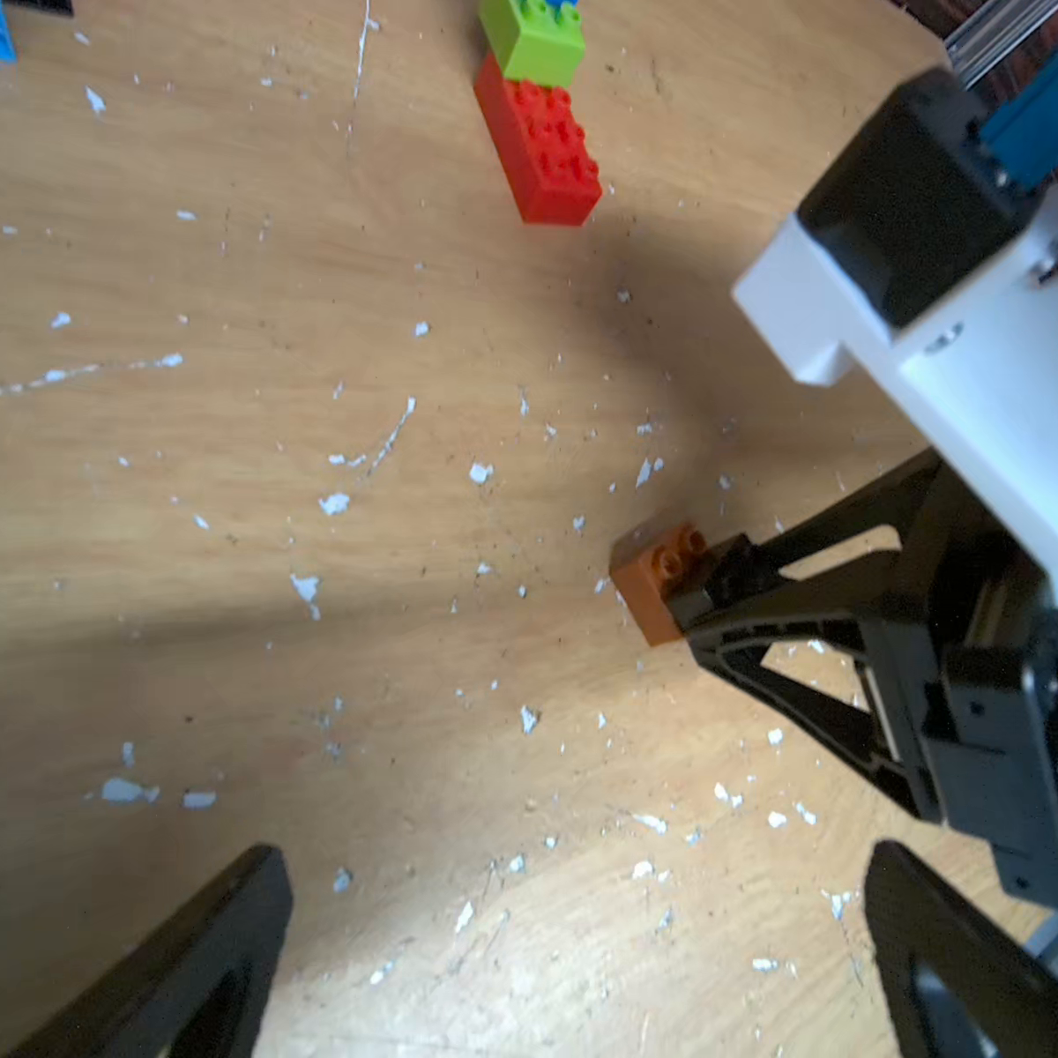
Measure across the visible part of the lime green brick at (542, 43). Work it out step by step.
Actual size ≈ 3.7 cm
Edges: (490, 43), (584, 43)
Apparent size = 584 - 490 = 94 px
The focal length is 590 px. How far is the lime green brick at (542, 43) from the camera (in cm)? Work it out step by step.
Depth = focal length * actual size / apparent size = 590 * 3.7 / 94 = 23.2 cm
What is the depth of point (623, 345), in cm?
26.2
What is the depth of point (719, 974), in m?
0.202
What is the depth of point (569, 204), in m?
0.250
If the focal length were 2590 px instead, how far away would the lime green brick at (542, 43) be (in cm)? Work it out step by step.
Depth = focal length * actual size / apparent size = 2590 * 3.7 / 94 = 101.9 cm
